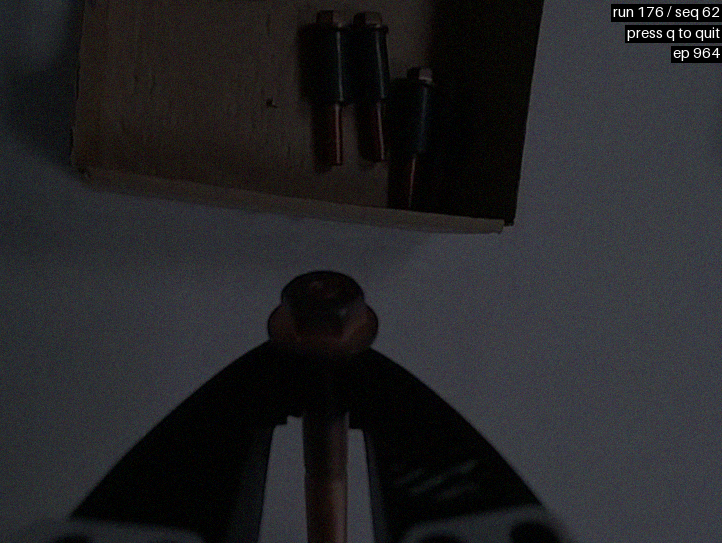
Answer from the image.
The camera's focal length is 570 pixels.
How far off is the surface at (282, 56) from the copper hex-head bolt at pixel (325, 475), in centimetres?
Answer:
23.0
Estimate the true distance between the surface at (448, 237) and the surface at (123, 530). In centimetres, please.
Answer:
28.0
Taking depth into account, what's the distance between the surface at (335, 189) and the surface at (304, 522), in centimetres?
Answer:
17.9
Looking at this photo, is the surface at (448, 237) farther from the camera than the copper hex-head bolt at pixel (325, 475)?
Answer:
yes
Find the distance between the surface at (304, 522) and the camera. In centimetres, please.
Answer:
30.5
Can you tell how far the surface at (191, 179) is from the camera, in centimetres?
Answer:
27.8
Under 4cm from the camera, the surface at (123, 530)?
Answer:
no
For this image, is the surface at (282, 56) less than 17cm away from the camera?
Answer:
no
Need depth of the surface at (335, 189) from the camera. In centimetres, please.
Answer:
30.7
